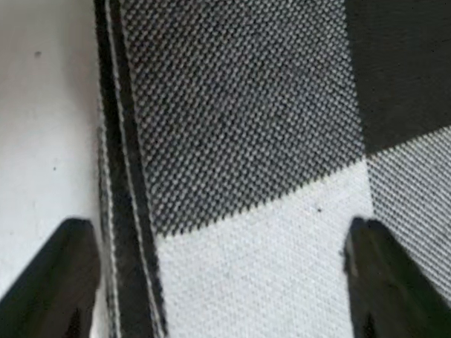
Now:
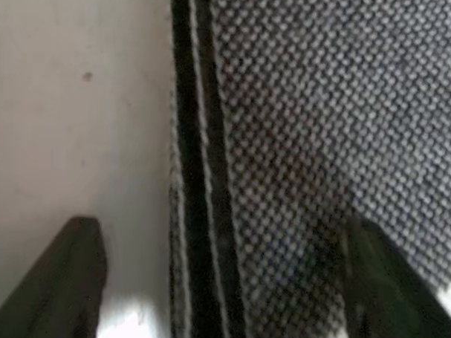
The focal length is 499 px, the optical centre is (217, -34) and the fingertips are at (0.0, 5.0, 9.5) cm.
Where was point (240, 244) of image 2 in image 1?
[143, 155]
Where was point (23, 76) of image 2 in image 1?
out of view
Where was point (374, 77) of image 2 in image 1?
[236, 44]
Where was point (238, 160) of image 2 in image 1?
[141, 98]
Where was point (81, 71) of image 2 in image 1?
[32, 50]
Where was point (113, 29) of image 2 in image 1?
[54, 19]
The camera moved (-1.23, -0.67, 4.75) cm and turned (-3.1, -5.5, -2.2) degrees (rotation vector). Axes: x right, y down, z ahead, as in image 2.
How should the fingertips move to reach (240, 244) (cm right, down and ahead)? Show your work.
In image 1: (143, 155)
Lens distortion: small
With the camera's turn undone = (143, 155) rotated by (3.1, 5.5, 2.2) degrees = (186, 121)
Parallax in y = 121 - 244 = -123 px
Pixels from centre = 121 - (-34) = 155 px
Depth = (focal length * move down - pixels from centre * move ahead) / parallax = (499 * (-0.67) - 155 * 4.75) / (-123) = (-334.33 - 736.25) / (-123) = -1070.58 / (-123) = 8.7 cm
Right of the camera ≈ 0.4 cm
Down from the camera ≈ 4.5 cm
Offset = (right, down, depth) - fingertips = (0.4, 4.5, 8.7) - (0.0, 5.0, 9.5) = (0.4, -0.5, -0.8) cm
Between the fingers? yes
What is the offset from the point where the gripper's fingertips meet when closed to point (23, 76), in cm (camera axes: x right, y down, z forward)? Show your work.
In image 1: out of view, so can't triangulate
Estimated depth ≈ 9.3 cm
Right of the camera ≈ -3.6 cm
Down from the camera ≈ 1.9 cm
Offset = (right, down, depth) - fingertips = (-3.6, 1.9, 9.3) - (0.0, 5.0, 9.5) = (-3.6, -3.1, -0.2) cm
Between the fingers? no
